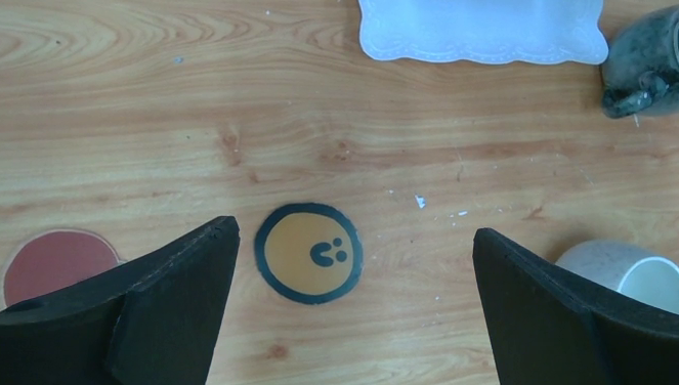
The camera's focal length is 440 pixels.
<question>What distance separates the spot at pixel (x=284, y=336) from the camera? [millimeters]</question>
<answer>~364 mm</answer>
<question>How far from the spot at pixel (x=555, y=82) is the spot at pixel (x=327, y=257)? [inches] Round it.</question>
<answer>~11 in</answer>
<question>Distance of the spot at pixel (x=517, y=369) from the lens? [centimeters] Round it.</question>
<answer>~11 cm</answer>
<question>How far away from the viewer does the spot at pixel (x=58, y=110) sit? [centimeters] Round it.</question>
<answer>~34 cm</answer>
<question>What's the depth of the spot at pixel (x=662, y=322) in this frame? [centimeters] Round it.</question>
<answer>~7 cm</answer>
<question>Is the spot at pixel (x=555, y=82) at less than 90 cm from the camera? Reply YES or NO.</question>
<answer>YES</answer>
